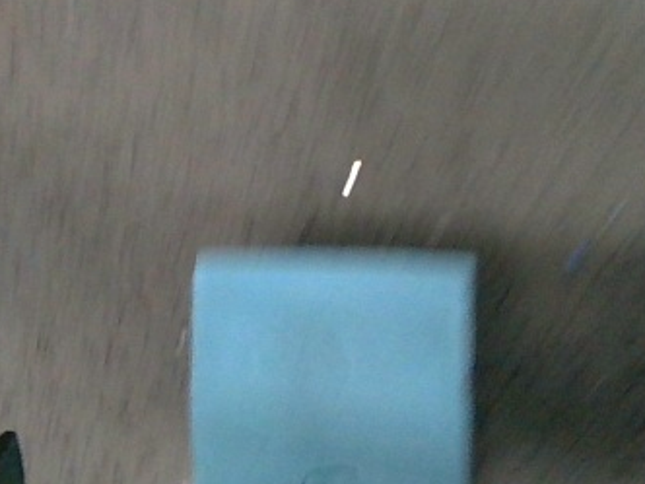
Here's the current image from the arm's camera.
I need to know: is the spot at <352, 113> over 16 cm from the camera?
Yes

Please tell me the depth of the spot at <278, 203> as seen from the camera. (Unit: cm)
Its depth is about 22.5 cm.

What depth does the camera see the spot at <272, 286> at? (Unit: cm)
Roughly 15.8 cm from the viewpoint.

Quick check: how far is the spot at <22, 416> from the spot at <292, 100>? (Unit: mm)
The distance is about 125 mm.

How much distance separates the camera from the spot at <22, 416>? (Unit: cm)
About 22.6 cm.

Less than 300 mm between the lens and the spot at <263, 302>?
Yes

